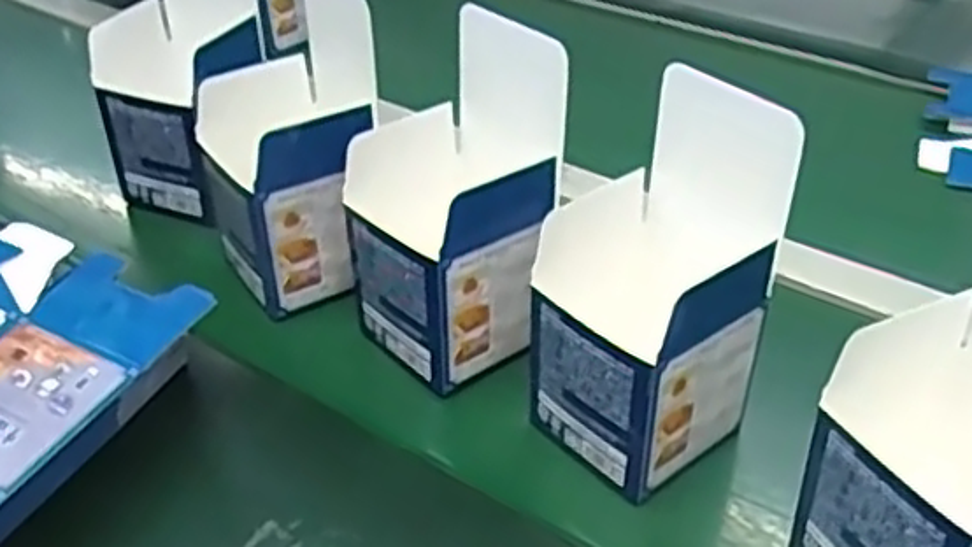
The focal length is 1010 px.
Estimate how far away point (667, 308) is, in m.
0.442
